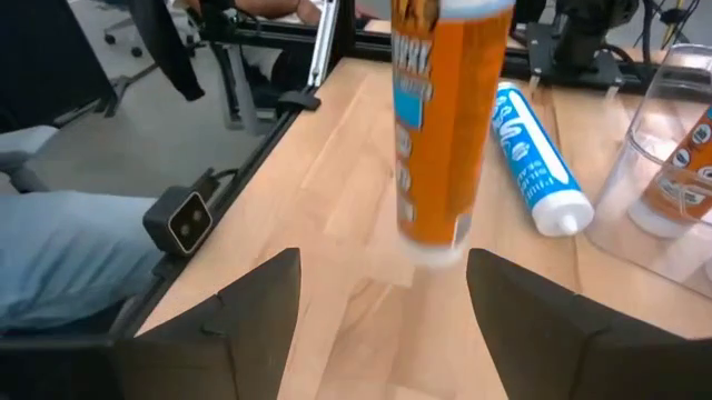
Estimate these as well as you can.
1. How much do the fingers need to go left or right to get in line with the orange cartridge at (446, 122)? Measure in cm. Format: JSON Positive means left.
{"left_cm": -3.4}
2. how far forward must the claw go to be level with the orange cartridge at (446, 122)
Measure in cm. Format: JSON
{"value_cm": 7.6}
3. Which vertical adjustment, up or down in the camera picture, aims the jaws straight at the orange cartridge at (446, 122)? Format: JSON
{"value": "up"}
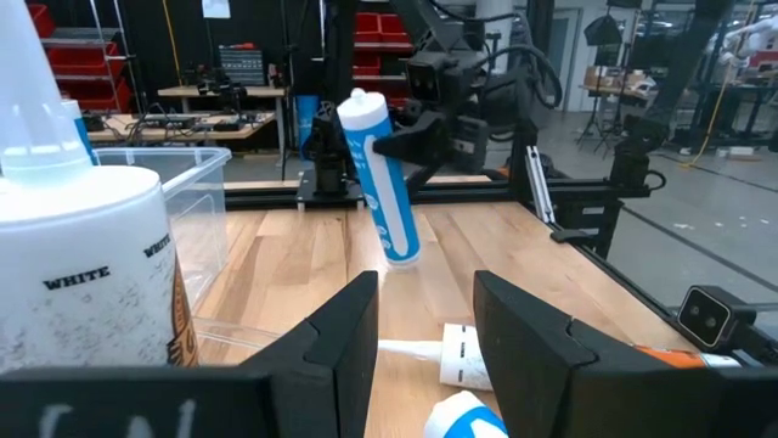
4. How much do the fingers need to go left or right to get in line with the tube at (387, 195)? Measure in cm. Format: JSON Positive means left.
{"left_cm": 1.7}
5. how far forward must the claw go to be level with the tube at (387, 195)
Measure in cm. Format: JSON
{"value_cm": 30.7}
